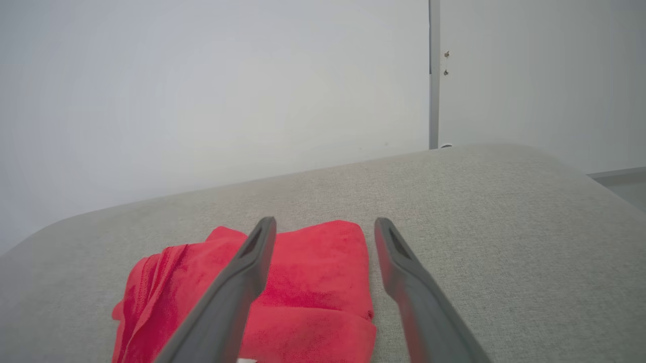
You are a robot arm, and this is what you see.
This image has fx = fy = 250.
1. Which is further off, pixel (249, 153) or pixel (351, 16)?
Between pixel (249, 153) and pixel (351, 16), the object deeper in the scene is pixel (249, 153).
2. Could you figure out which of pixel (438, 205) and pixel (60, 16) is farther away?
Comparing pixel (438, 205) with pixel (60, 16), the object at greater depth is pixel (60, 16).
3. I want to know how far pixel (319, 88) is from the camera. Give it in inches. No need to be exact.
The camera sees pixel (319, 88) at a depth of 22 inches.
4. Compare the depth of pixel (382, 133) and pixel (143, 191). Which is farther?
In terms of distance to the camera, between pixel (382, 133) and pixel (143, 191) the larger belongs to pixel (143, 191).
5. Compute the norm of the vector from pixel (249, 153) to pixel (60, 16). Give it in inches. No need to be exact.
The distance of pixel (249, 153) from pixel (60, 16) is about 19 inches.
